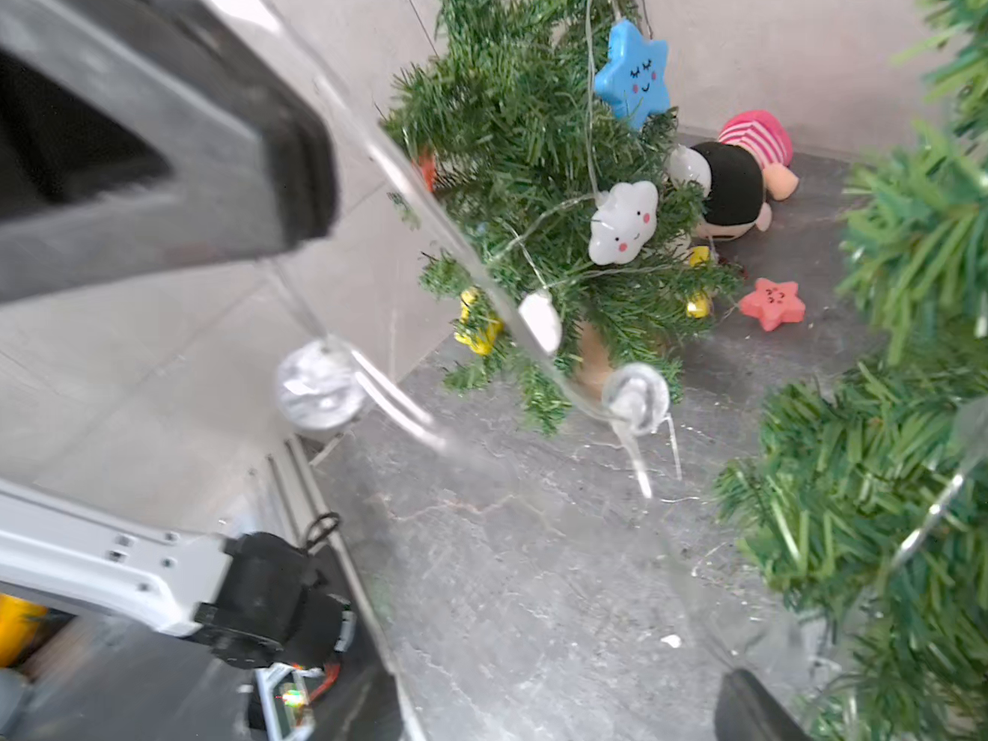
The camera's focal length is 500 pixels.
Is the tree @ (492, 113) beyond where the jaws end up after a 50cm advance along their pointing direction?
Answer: no
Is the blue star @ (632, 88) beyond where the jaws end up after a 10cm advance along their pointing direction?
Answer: yes
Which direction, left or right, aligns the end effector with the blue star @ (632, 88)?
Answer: Hmm, right.
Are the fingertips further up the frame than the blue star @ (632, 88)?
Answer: No.
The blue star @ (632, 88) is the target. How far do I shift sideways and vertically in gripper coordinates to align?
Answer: It's 4.0cm to the right and 11.2cm up.
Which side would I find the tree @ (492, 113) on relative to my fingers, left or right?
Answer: The tree @ (492, 113)? left.
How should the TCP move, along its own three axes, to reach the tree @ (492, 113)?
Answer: It's 4.8cm to the left, 9.9cm up and 29.9cm forward in the gripper's frame.
